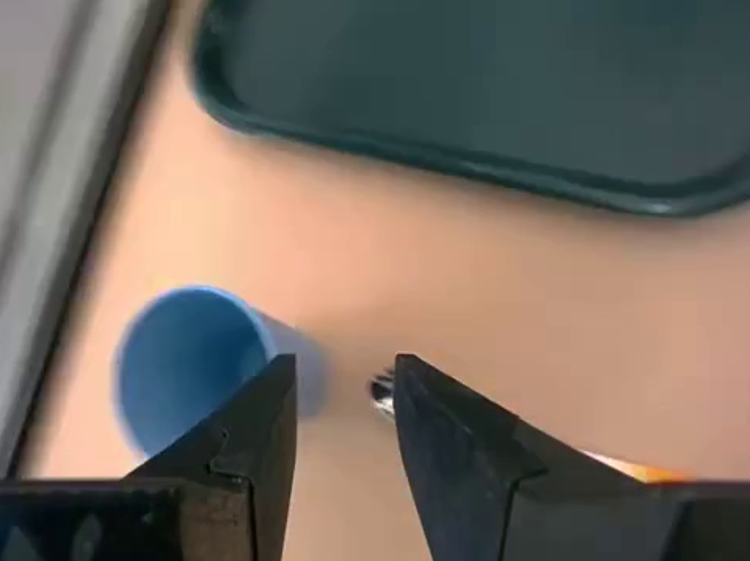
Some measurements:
Looking down the gripper's axis, the fingertips are behind the light-blue cup at (185, 369) by 5.9 in.
Relative to my fingers, the light-blue cup at (185, 369) is on my left.
